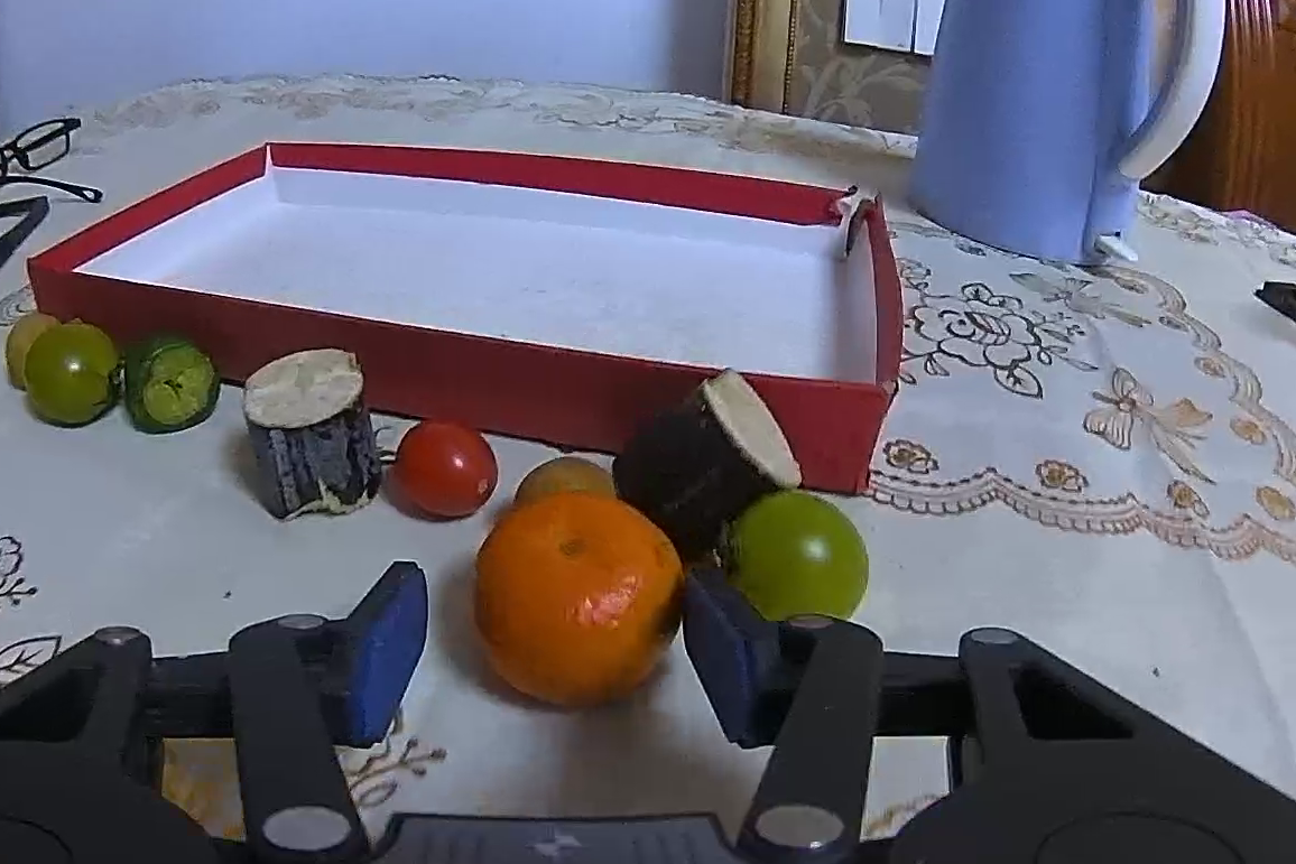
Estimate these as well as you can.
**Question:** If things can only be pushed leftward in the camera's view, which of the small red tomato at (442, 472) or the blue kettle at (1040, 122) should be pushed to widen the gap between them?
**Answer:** The small red tomato

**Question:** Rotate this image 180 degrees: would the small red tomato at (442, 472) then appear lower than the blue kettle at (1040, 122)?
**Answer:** No

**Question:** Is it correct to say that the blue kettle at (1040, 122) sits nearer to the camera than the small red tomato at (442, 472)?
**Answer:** No

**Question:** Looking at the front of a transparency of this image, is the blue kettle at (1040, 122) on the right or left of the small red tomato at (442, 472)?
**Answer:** Right

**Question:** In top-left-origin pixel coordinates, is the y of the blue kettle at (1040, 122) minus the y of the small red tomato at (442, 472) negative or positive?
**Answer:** Negative

